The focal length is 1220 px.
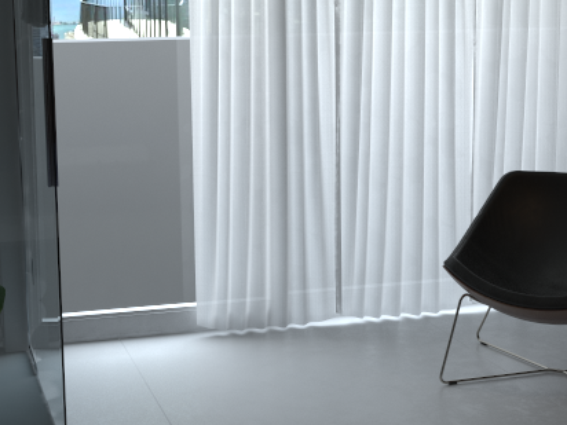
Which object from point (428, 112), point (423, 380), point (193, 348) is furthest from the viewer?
point (428, 112)

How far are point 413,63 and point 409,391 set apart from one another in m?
1.47

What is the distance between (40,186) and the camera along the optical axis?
3.57 metres

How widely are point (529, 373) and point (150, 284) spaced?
1.57 m

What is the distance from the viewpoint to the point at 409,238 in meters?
5.20

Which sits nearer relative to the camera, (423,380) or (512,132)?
(423,380)

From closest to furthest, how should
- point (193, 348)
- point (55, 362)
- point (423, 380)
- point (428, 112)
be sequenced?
point (55, 362) < point (423, 380) < point (193, 348) < point (428, 112)

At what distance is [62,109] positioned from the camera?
15.7 feet

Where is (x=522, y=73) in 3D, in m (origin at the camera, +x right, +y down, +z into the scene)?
(1.01, -0.59, 5.17)

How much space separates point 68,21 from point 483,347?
207 centimetres

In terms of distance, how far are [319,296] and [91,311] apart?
949mm

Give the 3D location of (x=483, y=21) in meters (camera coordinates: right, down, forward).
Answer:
(0.85, -0.81, 5.15)

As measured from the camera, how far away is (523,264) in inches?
181

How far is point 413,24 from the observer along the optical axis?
5.03m

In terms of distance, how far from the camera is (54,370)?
12.0 ft

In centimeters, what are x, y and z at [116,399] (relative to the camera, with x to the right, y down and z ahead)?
(-58, 65, 423)

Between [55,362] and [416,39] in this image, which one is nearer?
[55,362]

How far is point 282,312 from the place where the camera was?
504cm

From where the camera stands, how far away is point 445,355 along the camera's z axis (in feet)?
14.2

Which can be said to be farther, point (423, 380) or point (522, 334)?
point (522, 334)

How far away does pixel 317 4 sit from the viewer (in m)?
4.91

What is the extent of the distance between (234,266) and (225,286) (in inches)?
3.8

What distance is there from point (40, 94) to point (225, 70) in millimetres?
1410
